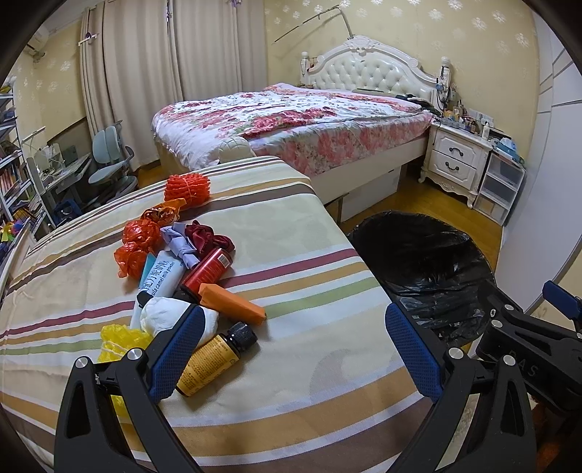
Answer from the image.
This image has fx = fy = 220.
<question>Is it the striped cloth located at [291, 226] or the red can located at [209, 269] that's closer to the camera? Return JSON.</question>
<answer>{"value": "red can"}</answer>
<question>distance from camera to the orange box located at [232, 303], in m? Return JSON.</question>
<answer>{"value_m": 0.152}</answer>
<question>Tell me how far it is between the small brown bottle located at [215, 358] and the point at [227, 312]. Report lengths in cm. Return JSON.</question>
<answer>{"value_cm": 3.6}</answer>
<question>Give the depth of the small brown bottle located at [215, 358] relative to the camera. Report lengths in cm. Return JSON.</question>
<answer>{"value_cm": 12.8}</answer>
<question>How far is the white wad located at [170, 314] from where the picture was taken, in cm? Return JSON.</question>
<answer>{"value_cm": 12.8}</answer>
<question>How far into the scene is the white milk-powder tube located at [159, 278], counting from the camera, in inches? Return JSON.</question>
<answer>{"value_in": 6.8}</answer>
